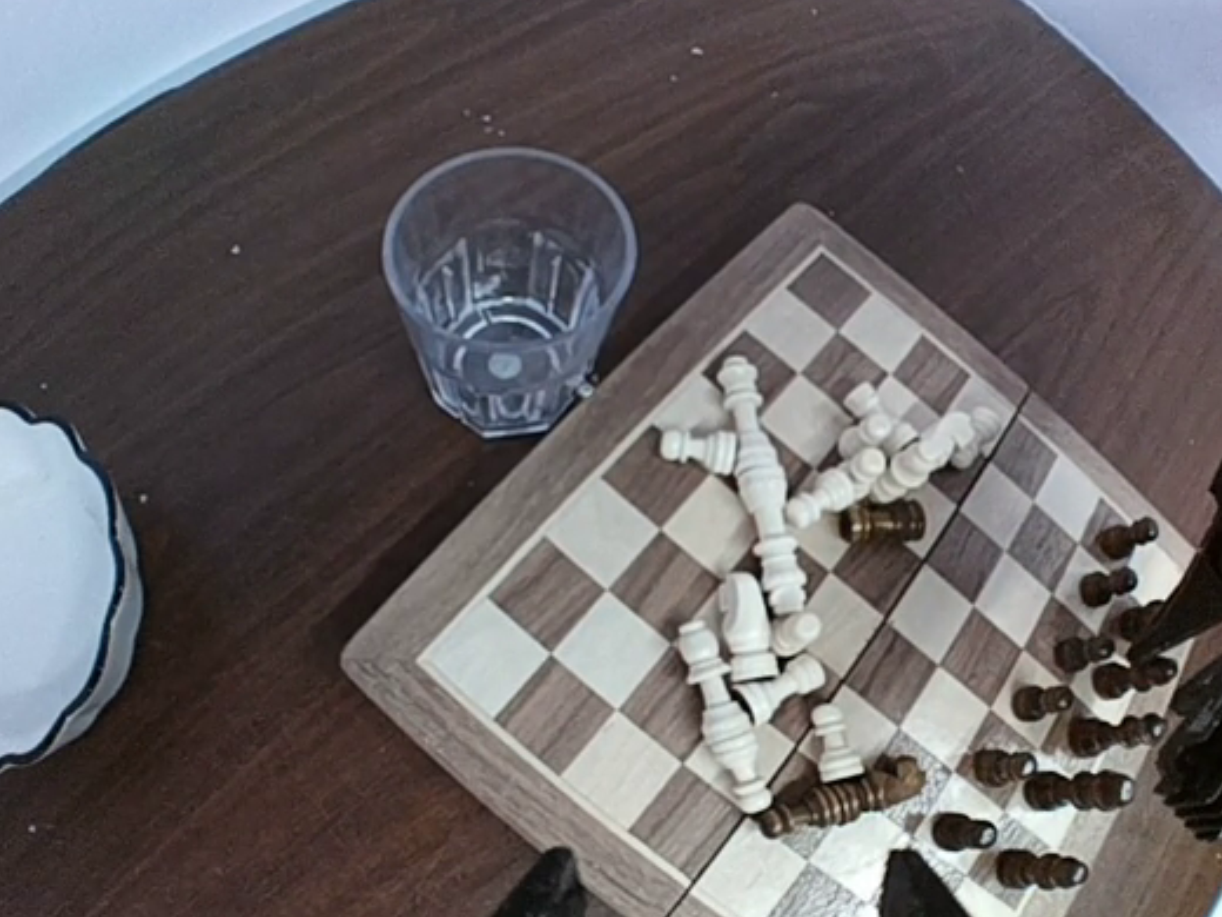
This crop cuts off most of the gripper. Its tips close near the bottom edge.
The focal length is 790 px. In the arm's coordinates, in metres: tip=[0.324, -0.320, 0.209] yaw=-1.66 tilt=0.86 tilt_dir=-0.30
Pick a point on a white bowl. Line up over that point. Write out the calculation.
White bowl: at (43, 546)
Going straight down, the gripper lands at: (610, 832)
Offset right in the picture ~ -0.241 m
Offset up in the picture ~ 0.077 m
Picture right, in the arm's axes = (cos(yaw), sin(yaw)) = (cos(-1.66), sin(-1.66)) = (-0.089, -0.996)
Picture up, in the arm's axes = (-sin(yaw), cos(yaw)) = (0.996, -0.089)
Move = offset right * picture right + offset up * picture up = -0.241 * (-0.089, -0.996) + 0.077 * (0.996, -0.089) = (0.098, 0.233) m
Target = tip + move = (0.324, -0.320) + (0.098, 0.233) = (0.422, -0.087) m
Distance to move = sqrt(0.098**2 + 0.233**2) = 0.253 m
Already lined up (within 0.02 m)? 0.253 >= 0.02, so no
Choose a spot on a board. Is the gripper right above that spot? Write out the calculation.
Board: at (525, 659)
Going straight down, the gripper lands at: (610, 832)
Offset right in the picture ~ -0.032 m
Offset up in the picture ~ 0.057 m
Picture right, in the arm's axes = (cos(yaw), sin(yaw)) = (cos(-1.66), sin(-1.66)) = (-0.089, -0.996)
Picture up, in the arm's axes = (-sin(yaw), cos(yaw)) = (0.996, -0.089)
Move = offset right * picture right + offset up * picture up = -0.032 * (-0.089, -0.996) + 0.057 * (0.996, -0.089) = (0.060, 0.027) m
Target = tip + move = (0.324, -0.320) + (0.060, 0.027) = (0.384, -0.293) m
Distance to move = sqrt(0.060**2 + 0.027**2) = 0.066 m
Lined up (within 0.02 m)? 0.066 >= 0.02, so no
